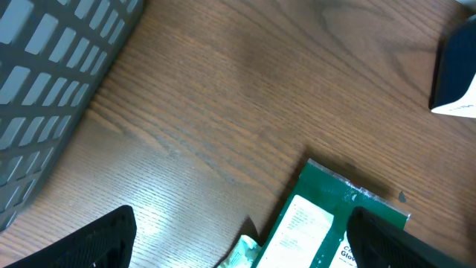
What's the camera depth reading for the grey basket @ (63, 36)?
Approx. 16.7 cm

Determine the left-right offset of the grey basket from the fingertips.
Left: 12.2 cm

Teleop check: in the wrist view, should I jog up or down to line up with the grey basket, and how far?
Up: 6.0 cm

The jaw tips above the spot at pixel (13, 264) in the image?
Yes

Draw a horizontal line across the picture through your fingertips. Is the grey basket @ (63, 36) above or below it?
Above

